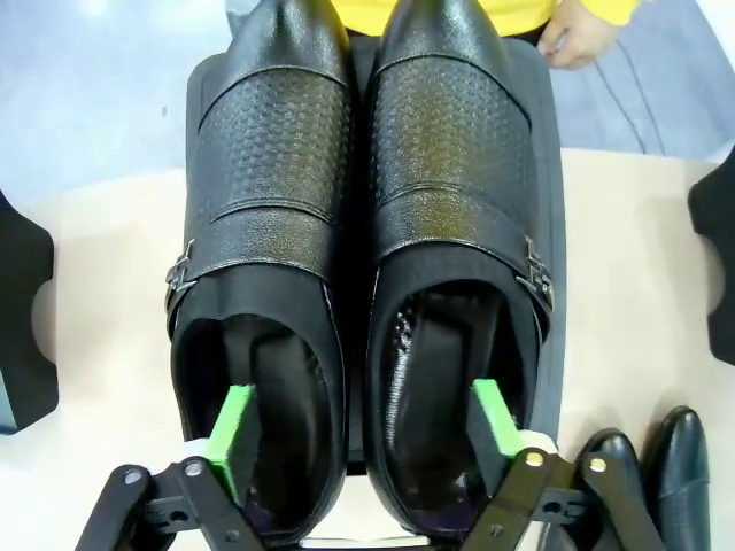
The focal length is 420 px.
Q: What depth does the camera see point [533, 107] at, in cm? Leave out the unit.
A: 21.3
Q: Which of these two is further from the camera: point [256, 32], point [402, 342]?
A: point [256, 32]
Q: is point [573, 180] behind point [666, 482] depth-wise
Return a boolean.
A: True
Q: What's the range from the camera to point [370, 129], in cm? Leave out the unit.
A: 16.9
